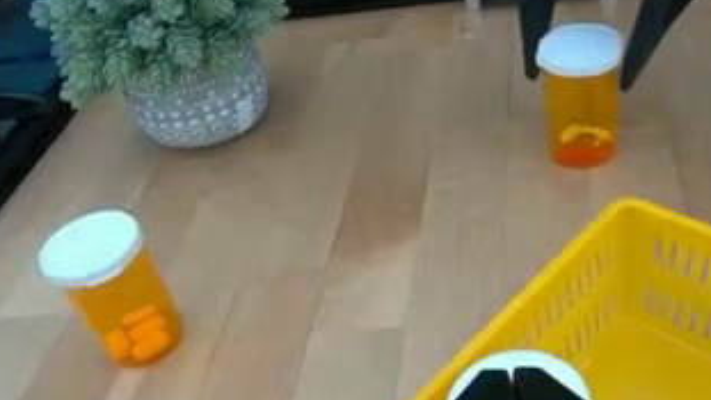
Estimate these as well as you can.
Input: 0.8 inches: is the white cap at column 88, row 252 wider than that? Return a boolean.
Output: true
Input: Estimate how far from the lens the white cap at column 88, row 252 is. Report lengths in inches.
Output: 12.6 inches
